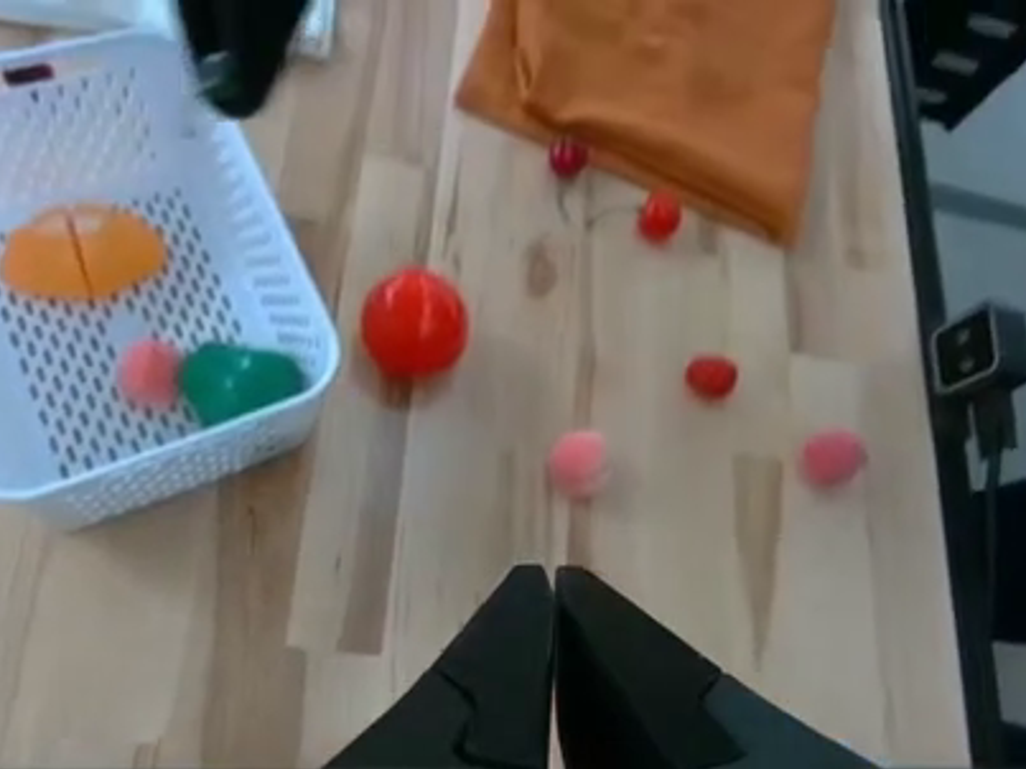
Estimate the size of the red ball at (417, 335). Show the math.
Real size ≈ 5.3 cm
Opposite edges: (396, 272), (430, 374)
Size in the image = √((430 − 396)² + (374 − 272)²) = 108 px
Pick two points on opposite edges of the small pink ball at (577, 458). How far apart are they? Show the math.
Real size ≈ 3.4 cm
Opposite edges: (577, 431), (577, 497)
Size in the image = 497 − 431 = 66 px
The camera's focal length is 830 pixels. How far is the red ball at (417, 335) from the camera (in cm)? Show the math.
Depth = focal length × real size / size in the image = 830 × 5.3 / 108 = 40.7 cm
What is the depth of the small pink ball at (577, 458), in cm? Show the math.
Depth = focal length × real size / size in the image = 830 × 3.4 / 66 = 42.8 cm
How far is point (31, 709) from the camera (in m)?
0.35
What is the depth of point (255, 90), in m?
0.29
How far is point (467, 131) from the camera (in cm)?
49.6
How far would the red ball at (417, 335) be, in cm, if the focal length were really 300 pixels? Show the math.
Depth = focal length × real size / size in the image = 300 × 5.3 / 108 = 14.7 cm
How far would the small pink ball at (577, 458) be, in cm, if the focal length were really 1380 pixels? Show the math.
Depth = focal length × real size / size in the image = 1380 × 3.4 / 66 = 71.1 cm
